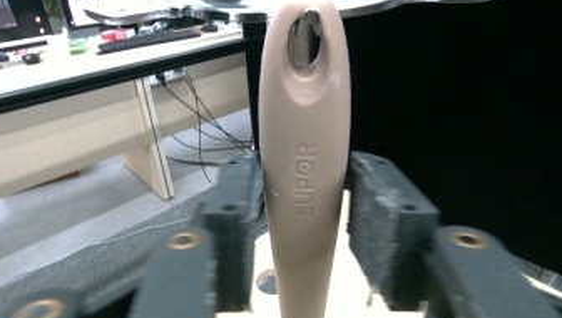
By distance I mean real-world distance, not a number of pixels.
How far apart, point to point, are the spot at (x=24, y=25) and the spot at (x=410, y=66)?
1.600 meters

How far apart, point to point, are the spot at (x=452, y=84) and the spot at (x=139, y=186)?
1.618 meters

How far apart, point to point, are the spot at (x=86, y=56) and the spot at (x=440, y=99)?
1.335 meters

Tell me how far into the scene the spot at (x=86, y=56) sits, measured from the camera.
1.441 meters

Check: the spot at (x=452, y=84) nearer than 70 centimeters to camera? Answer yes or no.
no

